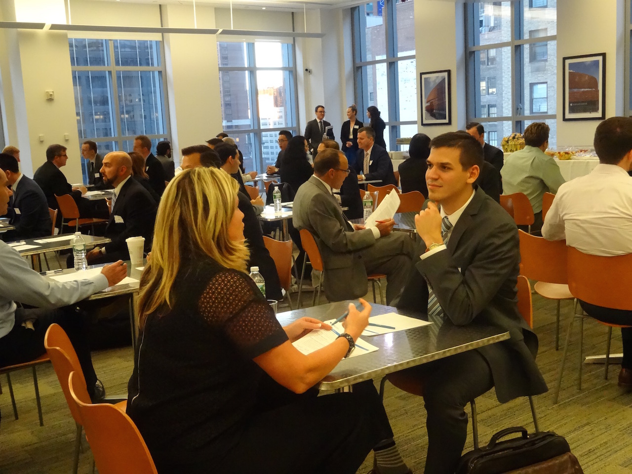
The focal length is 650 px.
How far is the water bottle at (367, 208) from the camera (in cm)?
563.7
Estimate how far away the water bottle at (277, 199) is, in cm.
625.0
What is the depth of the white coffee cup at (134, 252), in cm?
366.0
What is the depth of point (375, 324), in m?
2.271
